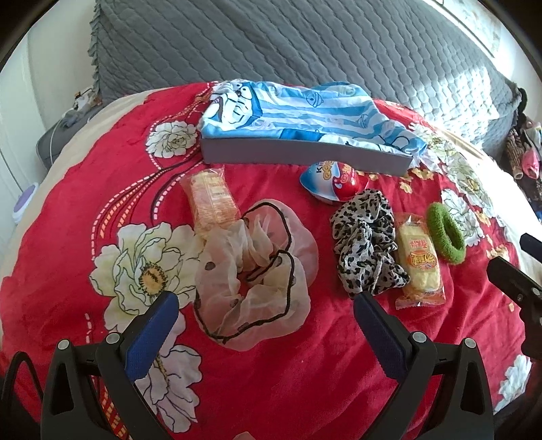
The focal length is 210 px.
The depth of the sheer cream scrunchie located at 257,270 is 16 centimetres.
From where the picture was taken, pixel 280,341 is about 14 centimetres away.
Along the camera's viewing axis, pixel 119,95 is 45 centimetres out.
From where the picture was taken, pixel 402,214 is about 19 centimetres away.
